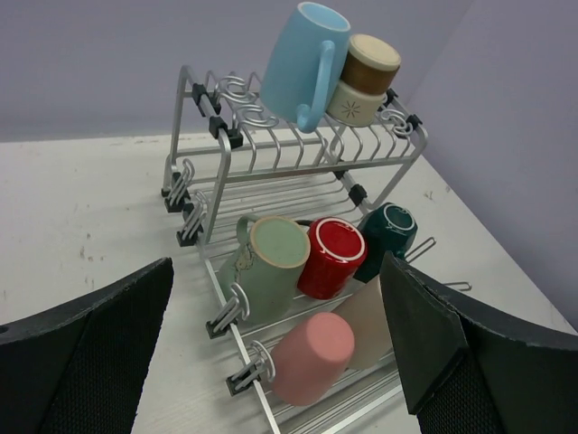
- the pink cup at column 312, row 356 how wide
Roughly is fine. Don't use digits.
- Seven centimetres
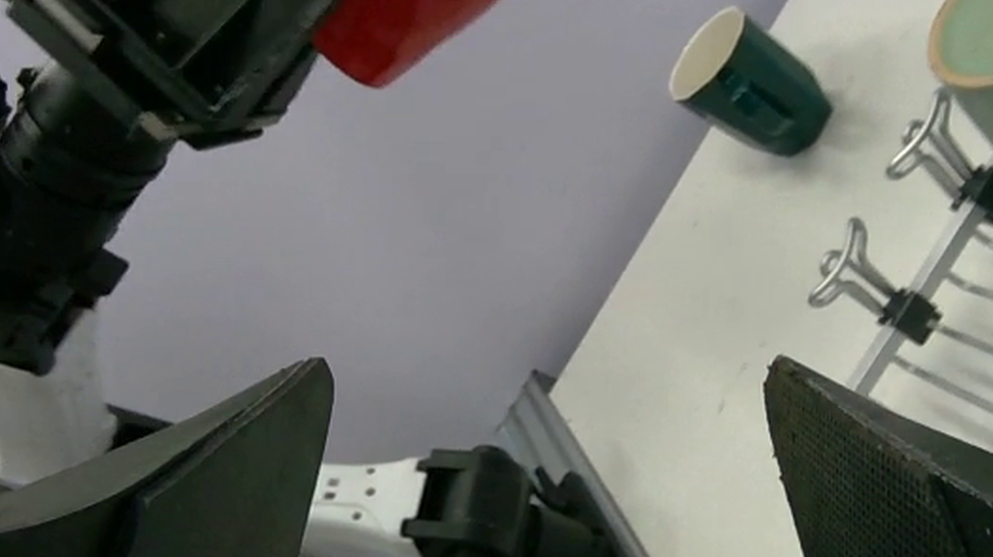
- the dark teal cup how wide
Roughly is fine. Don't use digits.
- Seven centimetres
